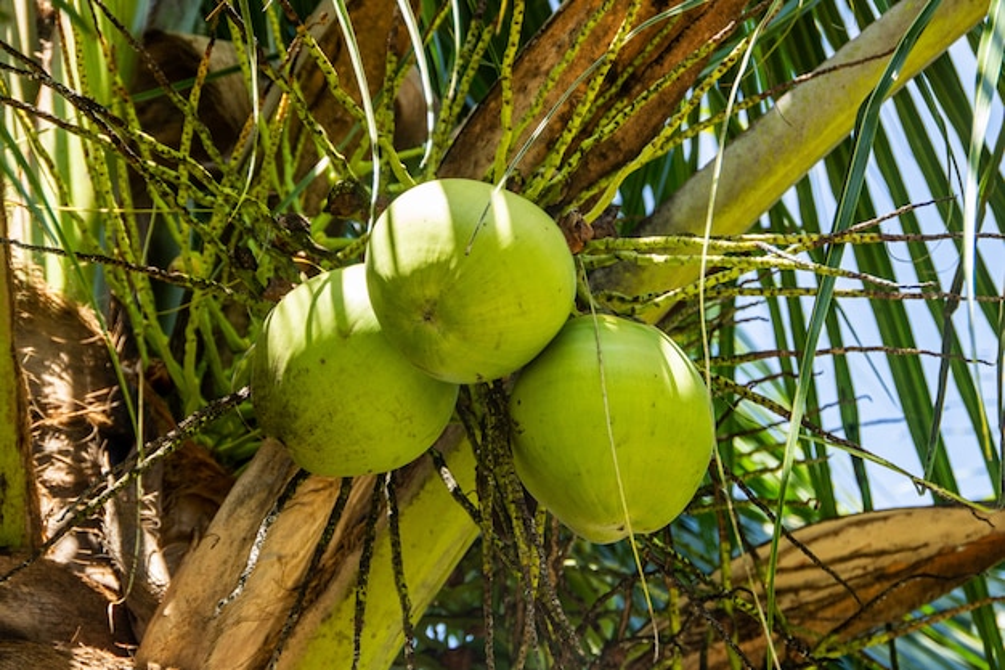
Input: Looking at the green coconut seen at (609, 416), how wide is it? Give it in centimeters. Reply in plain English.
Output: To fit around the green coconut seen at (609, 416), the fingers should spread 17.4cm.
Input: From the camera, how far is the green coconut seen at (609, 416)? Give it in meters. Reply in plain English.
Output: The camera is separated from the green coconut seen at (609, 416) by 1.544m.
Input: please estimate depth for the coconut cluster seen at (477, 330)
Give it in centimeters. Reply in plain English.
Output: The coconut cluster seen at (477, 330) has a depth from the camera of 153.3cm.
